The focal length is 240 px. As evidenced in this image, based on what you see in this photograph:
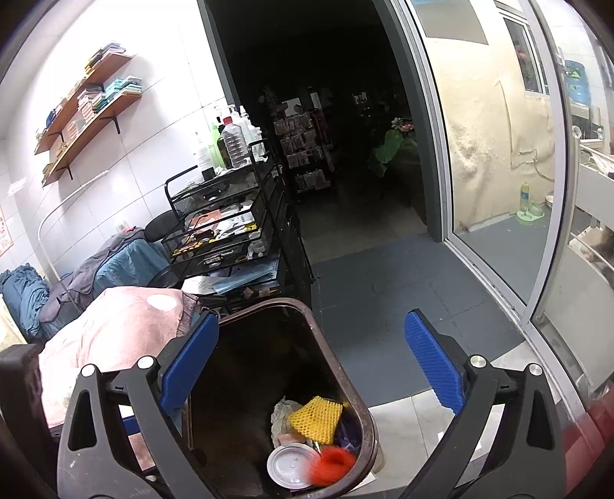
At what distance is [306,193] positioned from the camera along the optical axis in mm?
3209

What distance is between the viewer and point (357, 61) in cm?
196.6

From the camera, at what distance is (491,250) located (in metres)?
1.089

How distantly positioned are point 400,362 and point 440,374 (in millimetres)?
927

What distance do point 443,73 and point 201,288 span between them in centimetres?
153.9

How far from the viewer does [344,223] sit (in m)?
2.130

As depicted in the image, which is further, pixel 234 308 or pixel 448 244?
pixel 448 244

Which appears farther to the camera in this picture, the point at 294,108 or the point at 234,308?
the point at 294,108

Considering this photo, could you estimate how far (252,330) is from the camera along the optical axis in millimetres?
370

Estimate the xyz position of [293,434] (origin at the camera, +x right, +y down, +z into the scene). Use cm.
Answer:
(-3.5, 37.1, 36.3)

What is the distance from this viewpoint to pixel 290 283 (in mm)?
834

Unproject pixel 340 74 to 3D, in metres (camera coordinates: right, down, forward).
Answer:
(0.323, -1.902, 2.065)

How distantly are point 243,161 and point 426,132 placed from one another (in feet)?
3.281

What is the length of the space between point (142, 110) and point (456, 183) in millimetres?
1892

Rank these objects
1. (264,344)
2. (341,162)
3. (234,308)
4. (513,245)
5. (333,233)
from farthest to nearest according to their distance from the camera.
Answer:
1. (341,162)
2. (333,233)
3. (513,245)
4. (234,308)
5. (264,344)

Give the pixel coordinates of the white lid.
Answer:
(292, 466)

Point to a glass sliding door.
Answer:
[499,153]

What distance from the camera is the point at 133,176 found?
1.112 meters

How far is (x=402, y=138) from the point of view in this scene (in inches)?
69.10
